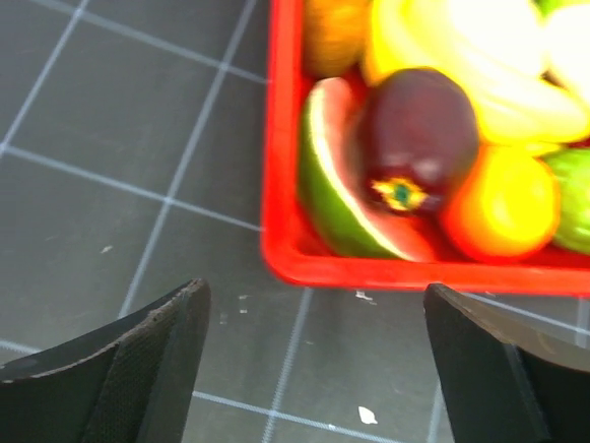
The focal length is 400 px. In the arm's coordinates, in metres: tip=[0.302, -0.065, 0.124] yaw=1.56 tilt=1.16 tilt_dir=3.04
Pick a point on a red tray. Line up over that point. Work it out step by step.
Red tray: pixel (295, 251)
Going straight down, the gripper lands at: (282, 321)
Gap right in the picture ≈ -0.004 m
Gap up in the picture ≈ 0.024 m
Picture right, in the arm's axes = (cos(yaw), sin(yaw)) = (cos(1.56), sin(1.56)) = (0.011, 1.000)
Picture up, in the arm's axes = (-sin(yaw), cos(yaw)) = (-1.000, 0.011)
Move = gap right · picture right + gap up · picture up = -0.004 · (0.011, 1.000) + 0.024 · (-1.000, 0.011) = (-0.024, -0.004) m
New position = tip + move = (0.302, -0.065) + (-0.024, -0.004) = (0.278, -0.069) m
Distance to move = √((-0.024)² + (-0.004)²) = 0.024 m
Lined up before the move (within 0.02 m)? 0.024 ≥ 0.02, so no
